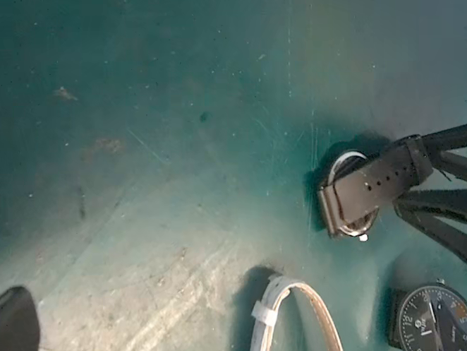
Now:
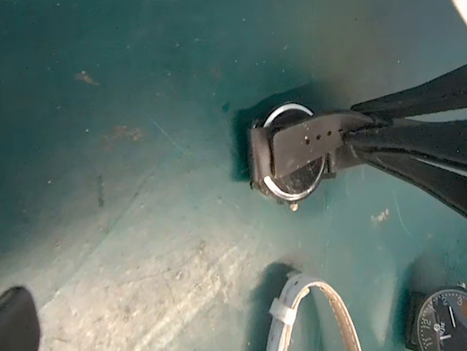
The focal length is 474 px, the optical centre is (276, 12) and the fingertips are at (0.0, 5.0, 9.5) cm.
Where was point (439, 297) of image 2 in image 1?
[420, 294]
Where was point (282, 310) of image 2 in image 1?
[264, 312]
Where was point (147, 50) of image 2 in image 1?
[125, 64]
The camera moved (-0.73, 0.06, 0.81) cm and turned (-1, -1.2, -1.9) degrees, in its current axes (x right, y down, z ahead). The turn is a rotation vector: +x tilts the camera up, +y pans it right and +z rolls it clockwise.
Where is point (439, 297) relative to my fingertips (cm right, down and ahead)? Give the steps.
Match in image 1: (420, 294)
Lens distortion: small
Without the rotation = (420, 294) rotated by (1, 1.2, 1.9) degrees = (420, 289)
Disparity in x = 420 − 439 = -19 px
Pixels from centre = 420 − 276 = 144 px
Depth = (focal length × move right − pixels from centre × move ahead) ÷ disparity = (474 × (-0.73) − 144 × 0.81) ÷ (-19) = (-346.02 − 116.64) ÷ (-19) = -462.66 ÷ (-19) = 24.4 cm
Right of the camera ≈ 8.4 cm
Down from the camera ≈ 13.7 cm
From the fingertips = (right, down, depth) − fingertips = (8.4, 13.7, 24.4) − (0.0, 5.0, 9.5) = (8.4, 8.7, 14.9) cm
Between the fingers? no
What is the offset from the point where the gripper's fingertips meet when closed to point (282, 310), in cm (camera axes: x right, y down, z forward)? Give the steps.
Match in image 1: (264, 312)
Lens distortion: small
Without the rotation = (264, 312) rotated by (1, 1.2, 1.9) degrees = (264, 300)
Disparity in x = 264 − 282 = -18 px
Pixels from centre = 264 − 276 = -12 px
Depth = (focal length × move right − pixels from centre × move ahead) ÷ disparity = (474 × (-0.73) − (-12) × 0.81) ÷ (-18) = (-346.02 − (-9.72)) ÷ (-18) = -336.3 ÷ (-18) = 18.7 cm
Right of the camera ≈ 0.3 cm
Down from the camera ≈ 11.0 cm
From the fingertips = (right, down, depth) − fingertips = (0.3, 11.0, 18.7) − (0.0, 5.0, 9.5) = (0.3, 6.0, 9.2) cm
Between the fingers? no
